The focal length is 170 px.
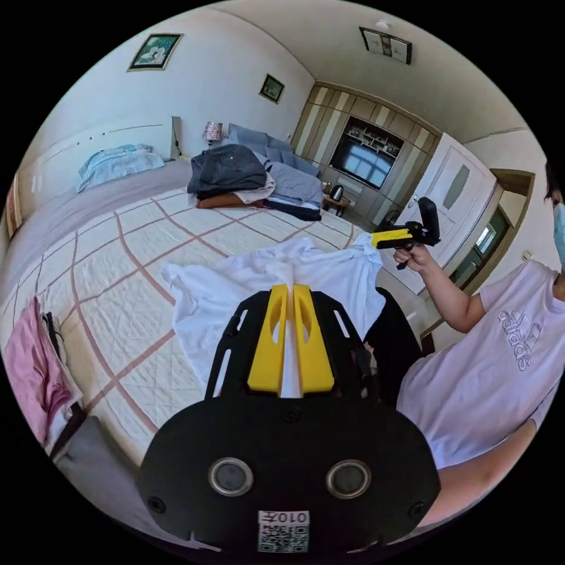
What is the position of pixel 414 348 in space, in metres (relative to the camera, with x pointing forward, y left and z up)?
(0.465, -0.473, -0.220)

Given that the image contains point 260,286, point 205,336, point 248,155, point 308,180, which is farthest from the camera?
point 308,180

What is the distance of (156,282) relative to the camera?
0.973ft

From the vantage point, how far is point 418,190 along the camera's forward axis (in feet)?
4.648

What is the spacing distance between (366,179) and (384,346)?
3.820 metres

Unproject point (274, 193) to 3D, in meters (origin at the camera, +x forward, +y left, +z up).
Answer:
(0.689, 0.044, 0.437)

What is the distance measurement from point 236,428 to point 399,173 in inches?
165.68

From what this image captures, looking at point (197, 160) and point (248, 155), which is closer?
point (197, 160)

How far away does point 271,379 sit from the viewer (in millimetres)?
63

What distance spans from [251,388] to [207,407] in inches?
0.79

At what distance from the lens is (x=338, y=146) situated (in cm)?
271.7

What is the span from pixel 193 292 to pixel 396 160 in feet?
13.720

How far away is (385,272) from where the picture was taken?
2.173 m

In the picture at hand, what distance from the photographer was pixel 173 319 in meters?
0.258

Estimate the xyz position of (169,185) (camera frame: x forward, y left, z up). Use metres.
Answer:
(0.683, 0.646, 0.574)

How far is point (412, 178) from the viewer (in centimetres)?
233.5

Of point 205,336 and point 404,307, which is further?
point 404,307

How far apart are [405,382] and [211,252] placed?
684 mm

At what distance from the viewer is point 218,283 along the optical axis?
12.80 inches

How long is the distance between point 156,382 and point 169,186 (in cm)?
95.4

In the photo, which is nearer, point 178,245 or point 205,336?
point 205,336

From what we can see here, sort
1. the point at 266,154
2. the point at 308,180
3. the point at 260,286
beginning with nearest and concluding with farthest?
the point at 260,286, the point at 308,180, the point at 266,154

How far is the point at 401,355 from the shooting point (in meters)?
0.465
